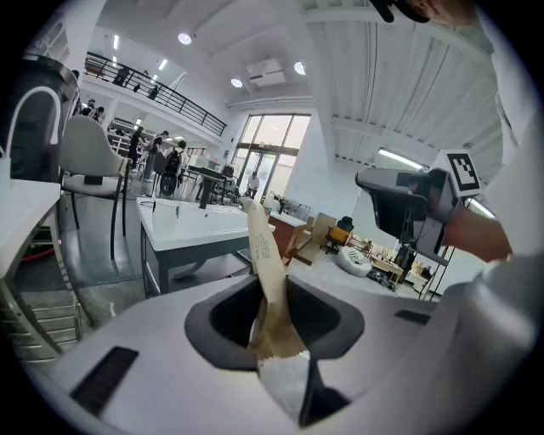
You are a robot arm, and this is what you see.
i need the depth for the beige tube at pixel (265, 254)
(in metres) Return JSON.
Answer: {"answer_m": 0.105}
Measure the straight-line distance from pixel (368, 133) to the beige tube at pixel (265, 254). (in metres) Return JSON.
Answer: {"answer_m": 2.859}
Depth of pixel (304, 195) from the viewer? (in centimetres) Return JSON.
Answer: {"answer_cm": 408.1}
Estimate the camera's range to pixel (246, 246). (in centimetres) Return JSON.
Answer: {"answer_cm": 65.4}
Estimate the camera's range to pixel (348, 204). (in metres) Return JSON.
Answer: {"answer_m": 3.632}
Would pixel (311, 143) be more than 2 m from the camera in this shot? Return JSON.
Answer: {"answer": true}
